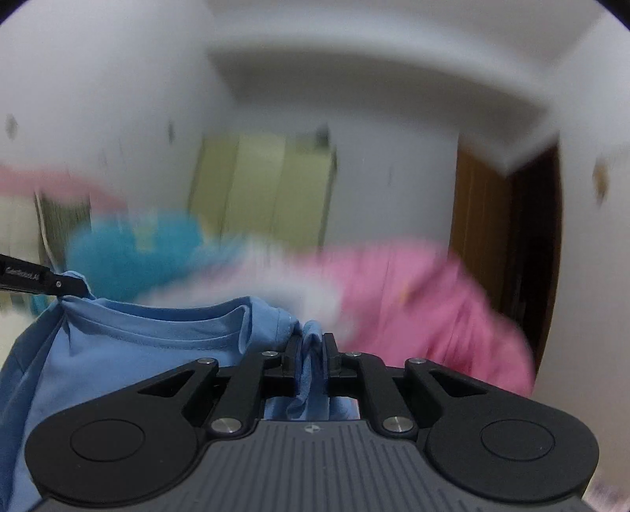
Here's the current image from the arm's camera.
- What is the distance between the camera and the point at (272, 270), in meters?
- about 0.576 m
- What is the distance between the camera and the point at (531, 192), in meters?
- about 1.846 m
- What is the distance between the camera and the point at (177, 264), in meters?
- about 0.578 m
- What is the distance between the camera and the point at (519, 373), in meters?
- about 0.651 m
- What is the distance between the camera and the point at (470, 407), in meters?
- about 0.060 m
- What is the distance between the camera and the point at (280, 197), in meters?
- about 2.053 m
